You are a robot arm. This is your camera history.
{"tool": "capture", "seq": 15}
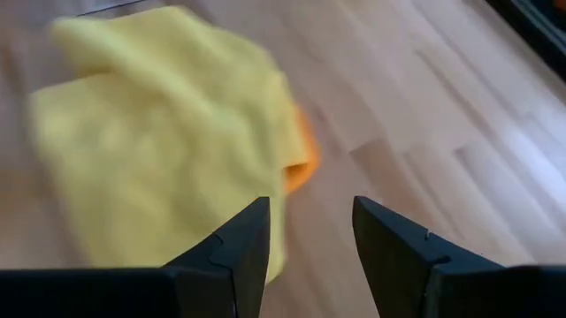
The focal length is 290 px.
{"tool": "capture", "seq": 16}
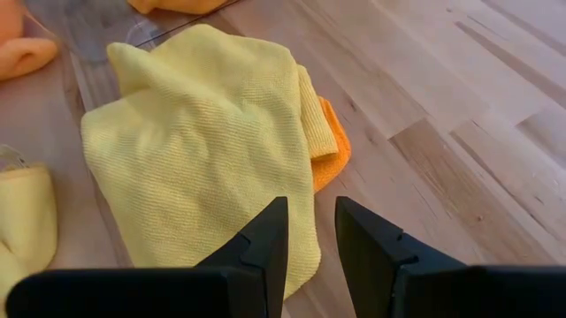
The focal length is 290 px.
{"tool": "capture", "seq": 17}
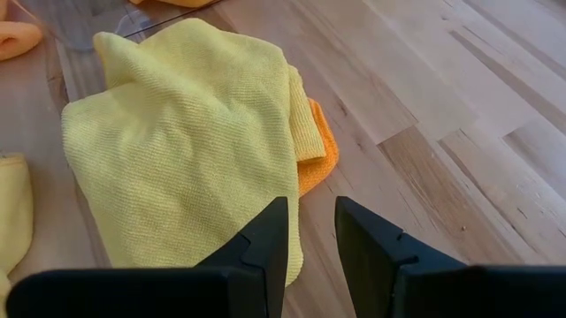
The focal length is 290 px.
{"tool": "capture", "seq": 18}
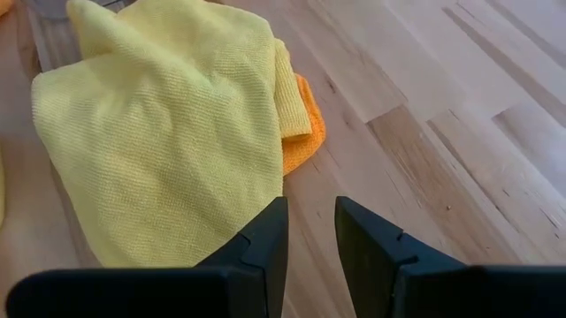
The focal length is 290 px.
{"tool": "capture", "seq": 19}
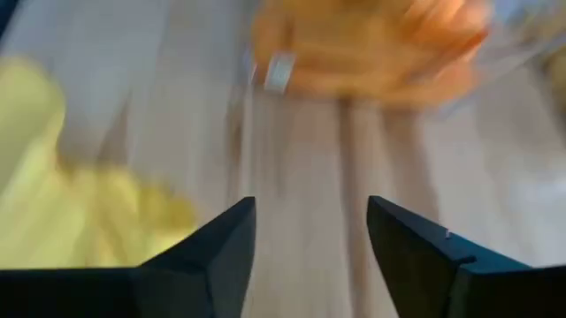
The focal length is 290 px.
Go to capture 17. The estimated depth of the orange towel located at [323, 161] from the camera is 20.7 centimeters.
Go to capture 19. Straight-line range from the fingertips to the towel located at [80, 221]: 17.9 centimeters.
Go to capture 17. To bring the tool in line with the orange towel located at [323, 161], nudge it right.
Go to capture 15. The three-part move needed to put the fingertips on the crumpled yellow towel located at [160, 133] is 9.1 centimeters to the left, 0.9 centimeters up and 7.7 centimeters forward.
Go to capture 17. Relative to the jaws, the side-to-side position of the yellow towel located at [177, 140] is 8.1 centimeters to the left.
